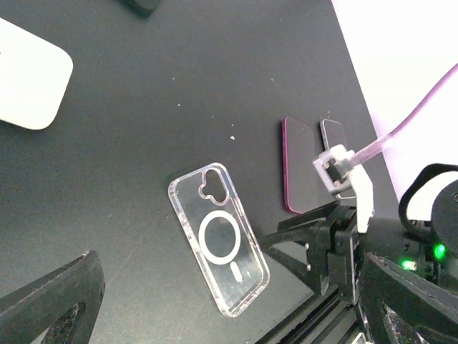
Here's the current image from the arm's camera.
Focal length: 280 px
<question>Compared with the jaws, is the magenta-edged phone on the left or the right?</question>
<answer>right</answer>
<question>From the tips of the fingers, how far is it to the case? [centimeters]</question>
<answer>20.8</answer>
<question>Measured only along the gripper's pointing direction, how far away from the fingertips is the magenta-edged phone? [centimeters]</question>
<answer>31.4</answer>
